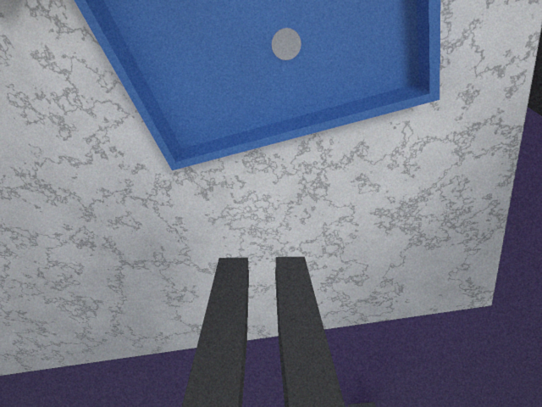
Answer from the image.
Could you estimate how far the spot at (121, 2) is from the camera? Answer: It's 9.3 inches away.
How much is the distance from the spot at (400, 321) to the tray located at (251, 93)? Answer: It's about 84.3 inches.
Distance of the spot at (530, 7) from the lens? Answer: Its depth is about 9.3 inches.
